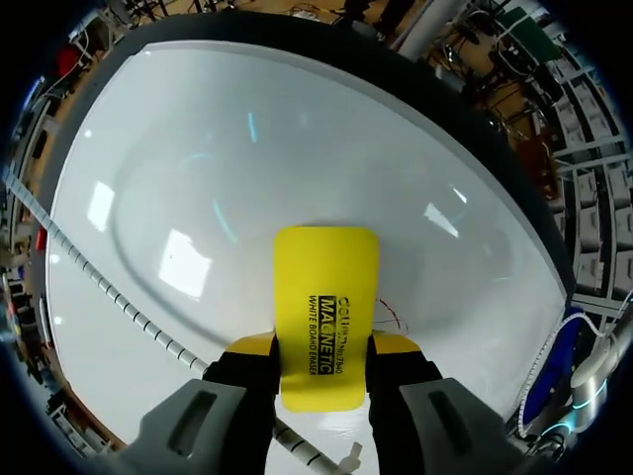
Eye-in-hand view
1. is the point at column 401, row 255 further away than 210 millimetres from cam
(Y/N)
N
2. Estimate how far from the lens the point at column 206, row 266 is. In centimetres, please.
The point at column 206, row 266 sits about 11.2 centimetres away.
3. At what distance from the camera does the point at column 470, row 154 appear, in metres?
Around 0.135 metres.
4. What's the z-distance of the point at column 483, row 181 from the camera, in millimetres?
It's about 137 millimetres away.
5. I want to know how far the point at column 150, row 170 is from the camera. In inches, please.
About 4.1 inches.
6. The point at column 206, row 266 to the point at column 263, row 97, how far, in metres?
Just about 0.119 metres.
